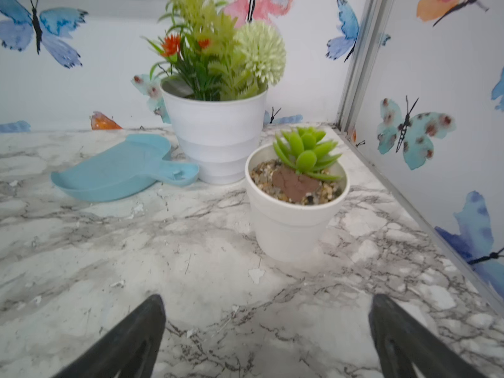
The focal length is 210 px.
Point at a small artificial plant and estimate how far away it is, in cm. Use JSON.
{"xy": [305, 155], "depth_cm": 16.2}
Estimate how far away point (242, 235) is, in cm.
23.9
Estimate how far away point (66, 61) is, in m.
0.36
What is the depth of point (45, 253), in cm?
20.8
